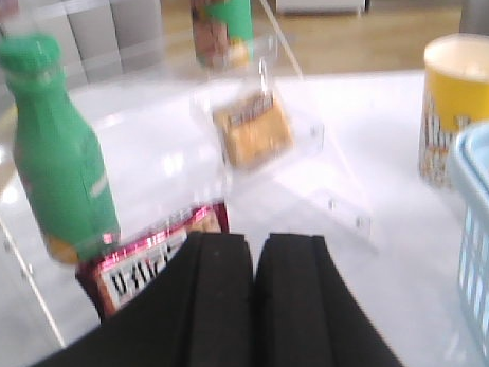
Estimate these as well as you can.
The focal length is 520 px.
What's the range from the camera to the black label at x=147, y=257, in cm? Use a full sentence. Relative to the camera, the black label at x=147, y=257 sits at a depth of 44.5 cm.
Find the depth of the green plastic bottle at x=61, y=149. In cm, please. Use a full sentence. In this image, the depth of the green plastic bottle at x=61, y=149 is roughly 40.1 cm.
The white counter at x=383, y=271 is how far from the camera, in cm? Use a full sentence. Relative to the camera, the white counter at x=383, y=271 sits at a depth of 57.8 cm.
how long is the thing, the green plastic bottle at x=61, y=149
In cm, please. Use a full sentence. The overall length of the green plastic bottle at x=61, y=149 works out to 19.3 cm.
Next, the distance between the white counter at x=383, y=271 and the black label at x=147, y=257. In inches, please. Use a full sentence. The white counter at x=383, y=271 and the black label at x=147, y=257 sit about 10.7 in from each other.
